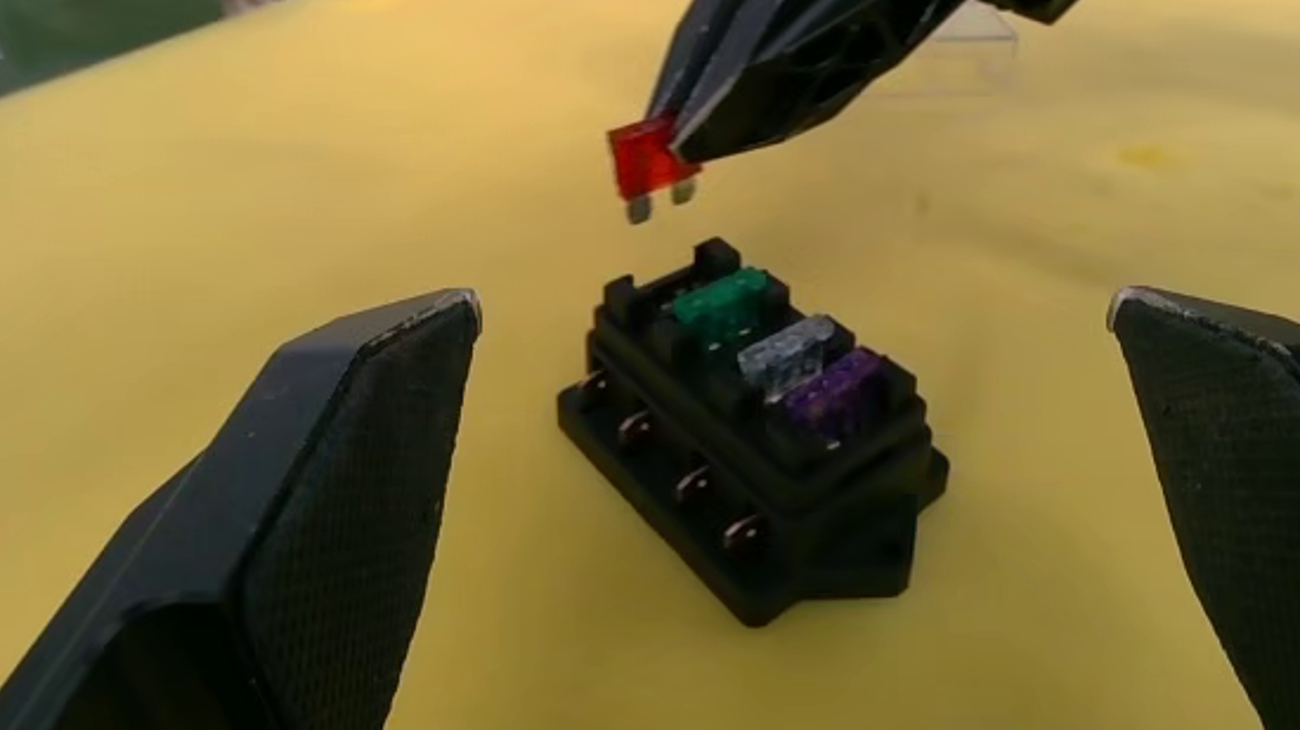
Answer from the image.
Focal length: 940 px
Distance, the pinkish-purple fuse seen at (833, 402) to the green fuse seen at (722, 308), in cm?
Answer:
3.0
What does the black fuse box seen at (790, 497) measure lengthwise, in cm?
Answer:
7.7
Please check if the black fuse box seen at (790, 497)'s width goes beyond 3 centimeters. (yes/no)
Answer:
Yes.
